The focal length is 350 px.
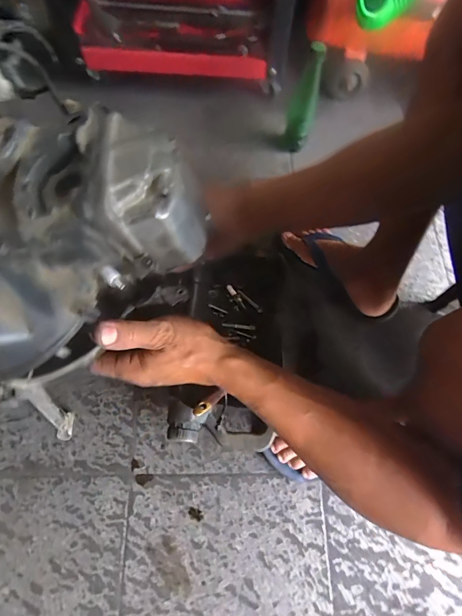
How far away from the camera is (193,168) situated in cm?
75.8

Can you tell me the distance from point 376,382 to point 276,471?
233 mm

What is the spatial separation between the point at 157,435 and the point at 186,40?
83.3cm

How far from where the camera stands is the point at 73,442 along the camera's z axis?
556mm

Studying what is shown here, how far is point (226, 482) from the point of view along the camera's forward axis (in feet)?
1.786

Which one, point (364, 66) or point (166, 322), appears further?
point (364, 66)

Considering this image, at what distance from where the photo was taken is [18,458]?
1.783ft

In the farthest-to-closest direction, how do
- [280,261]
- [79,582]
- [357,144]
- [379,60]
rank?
[379,60], [280,261], [79,582], [357,144]

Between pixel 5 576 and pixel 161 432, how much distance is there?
0.275 meters

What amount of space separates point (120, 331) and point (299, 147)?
26.89 inches

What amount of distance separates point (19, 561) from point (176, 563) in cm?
22.0

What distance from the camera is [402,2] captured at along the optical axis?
0.643 meters

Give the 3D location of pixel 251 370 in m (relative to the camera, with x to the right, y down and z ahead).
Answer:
(0.019, 0.057, 0.316)

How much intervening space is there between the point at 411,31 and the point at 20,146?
2.816 feet

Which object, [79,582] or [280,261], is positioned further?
[280,261]

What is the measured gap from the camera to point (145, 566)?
0.499m

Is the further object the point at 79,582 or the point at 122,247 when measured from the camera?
the point at 79,582

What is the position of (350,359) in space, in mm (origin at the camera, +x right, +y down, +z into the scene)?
(220, 95, 645)

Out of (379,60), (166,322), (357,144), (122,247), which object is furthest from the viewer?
(379,60)

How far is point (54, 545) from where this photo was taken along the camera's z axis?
1.649ft

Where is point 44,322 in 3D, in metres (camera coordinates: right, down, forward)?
(-0.138, 0.011, 0.260)

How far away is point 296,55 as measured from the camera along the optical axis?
764mm

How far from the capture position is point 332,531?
52.4 cm
